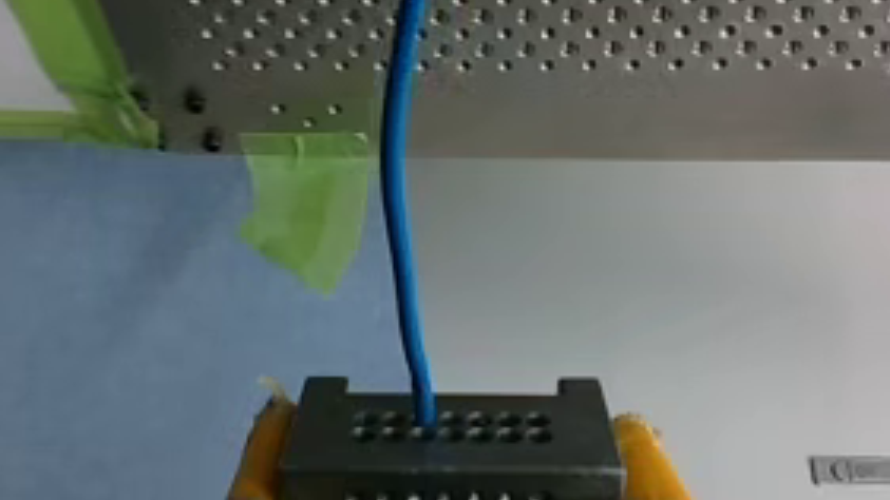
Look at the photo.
**Question:** Can the hand, opened 3 cm, get around the green tape at (308, 166)?
**Answer:** no

**Question:** So how far away from us is the green tape at (308, 166) in this picture in centimeters? Answer in a sentence.
**Answer:** In camera coordinates, the green tape at (308, 166) has a depth of 53.2 cm.

